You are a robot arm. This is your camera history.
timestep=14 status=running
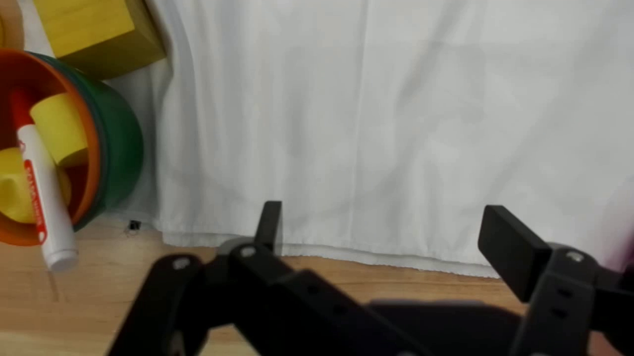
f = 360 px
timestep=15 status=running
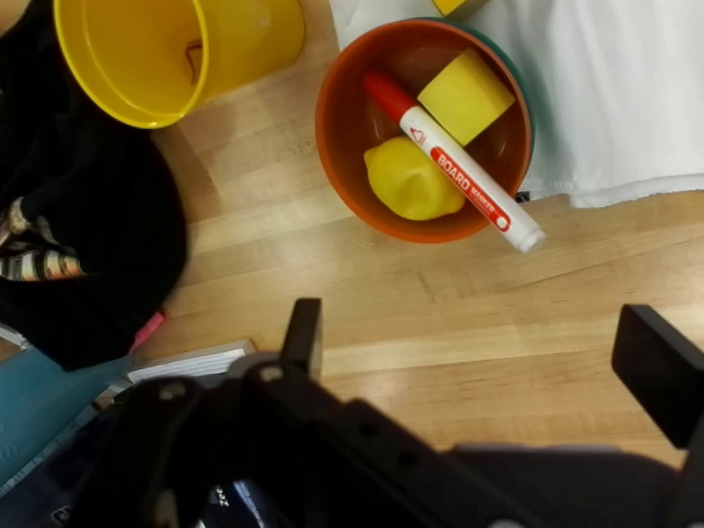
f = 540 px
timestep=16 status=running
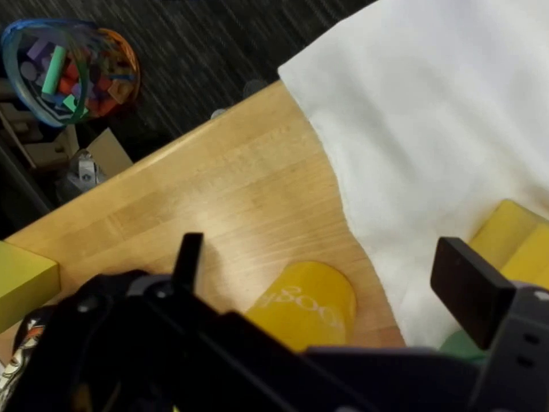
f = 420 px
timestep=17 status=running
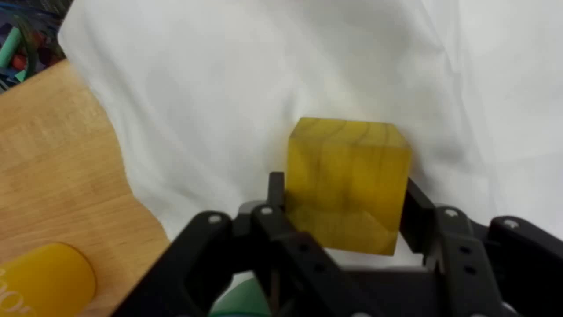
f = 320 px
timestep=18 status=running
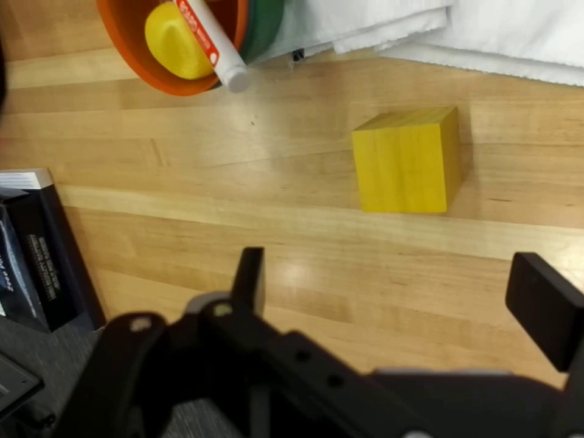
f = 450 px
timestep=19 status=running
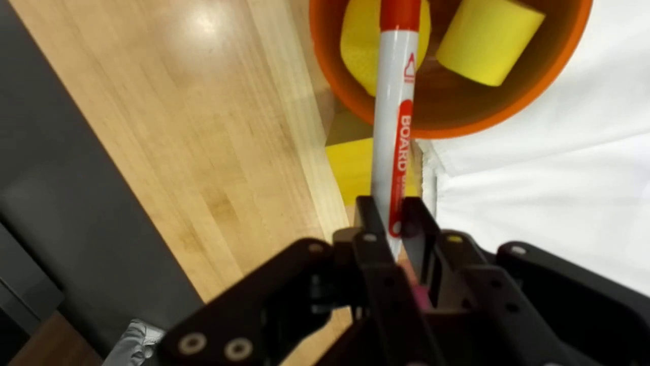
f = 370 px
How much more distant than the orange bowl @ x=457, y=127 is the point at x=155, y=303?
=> 2010 millimeters
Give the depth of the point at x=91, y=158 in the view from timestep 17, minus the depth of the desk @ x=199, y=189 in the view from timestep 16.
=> -83 millimeters
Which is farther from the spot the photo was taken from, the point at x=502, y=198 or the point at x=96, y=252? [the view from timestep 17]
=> the point at x=96, y=252
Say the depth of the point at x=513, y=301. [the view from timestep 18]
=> 154 millimeters
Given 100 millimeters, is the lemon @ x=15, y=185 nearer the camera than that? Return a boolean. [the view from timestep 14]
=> false
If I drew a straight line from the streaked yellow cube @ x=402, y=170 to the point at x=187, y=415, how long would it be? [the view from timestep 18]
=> 2490 millimeters
